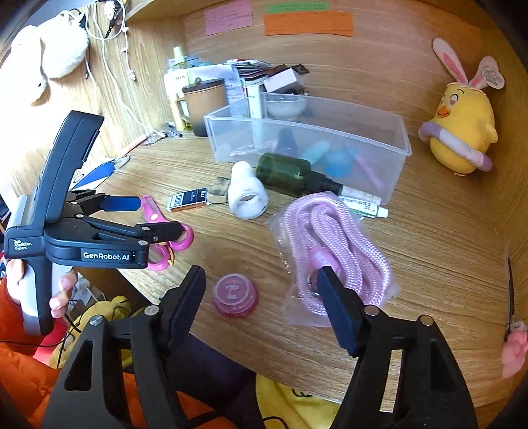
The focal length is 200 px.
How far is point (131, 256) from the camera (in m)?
0.117
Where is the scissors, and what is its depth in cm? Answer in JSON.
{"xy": [165, 249], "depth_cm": 17.8}
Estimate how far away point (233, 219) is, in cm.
21.1
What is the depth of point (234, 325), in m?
0.133
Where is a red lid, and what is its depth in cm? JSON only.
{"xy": [235, 294], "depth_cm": 13.6}
